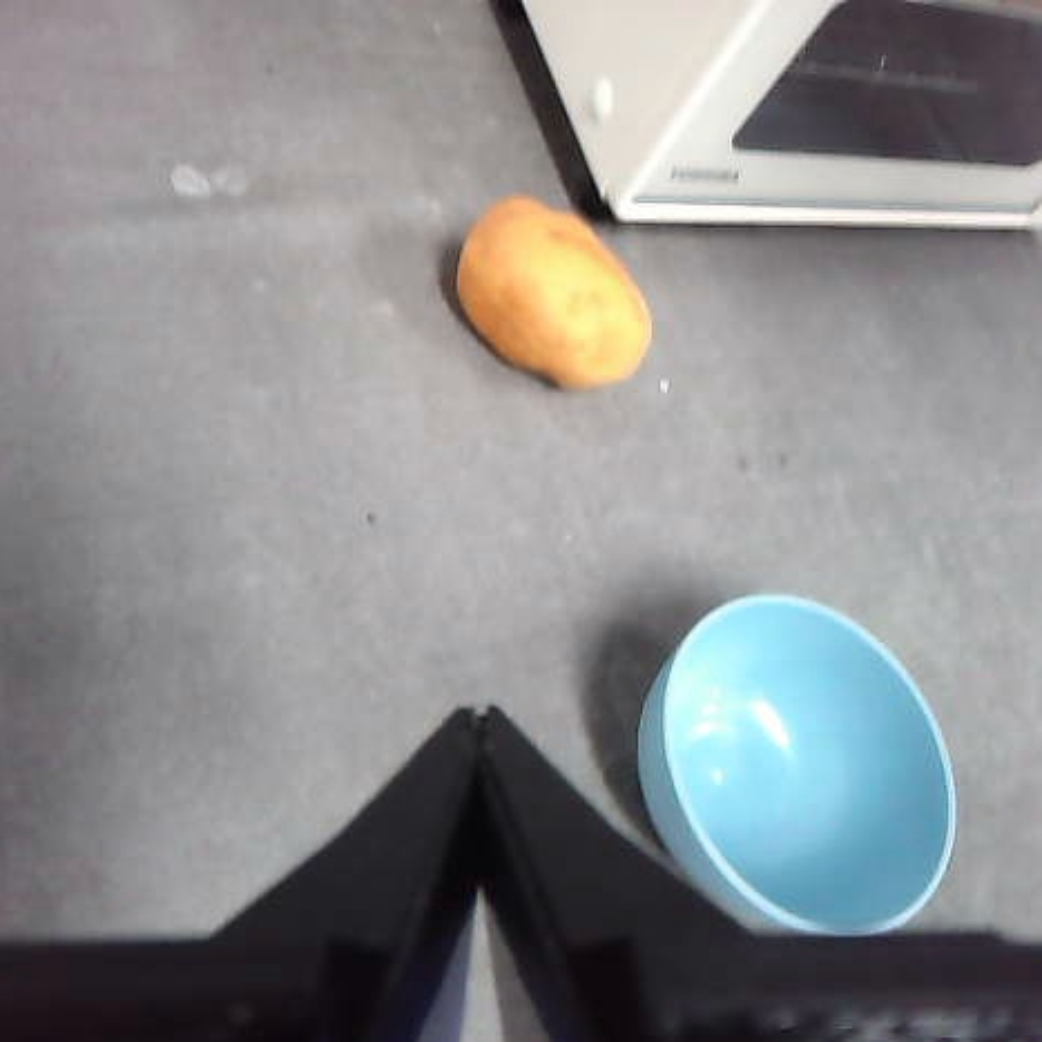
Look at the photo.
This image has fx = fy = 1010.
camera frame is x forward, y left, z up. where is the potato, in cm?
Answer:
42.1, -3.1, 9.9
